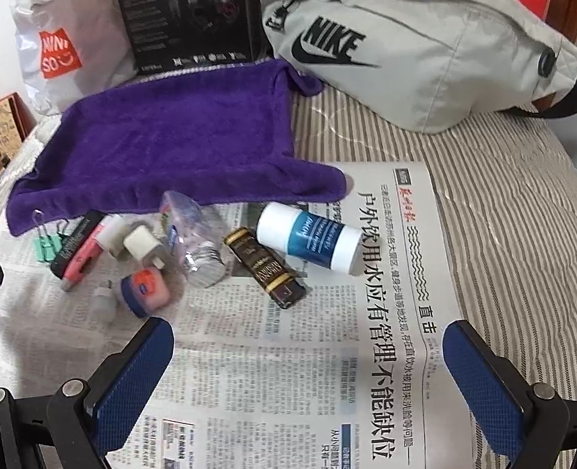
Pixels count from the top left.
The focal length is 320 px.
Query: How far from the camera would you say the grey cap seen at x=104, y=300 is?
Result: Looks like 22.0 cm.
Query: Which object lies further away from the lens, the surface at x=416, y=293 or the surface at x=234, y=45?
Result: The surface at x=234, y=45 is farther.
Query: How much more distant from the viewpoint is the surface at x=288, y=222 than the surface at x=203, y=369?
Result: The surface at x=288, y=222 is 3.4 cm farther back.
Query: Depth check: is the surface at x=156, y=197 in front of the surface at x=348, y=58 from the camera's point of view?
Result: Yes
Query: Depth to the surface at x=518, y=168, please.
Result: Roughly 30.2 cm from the viewpoint.
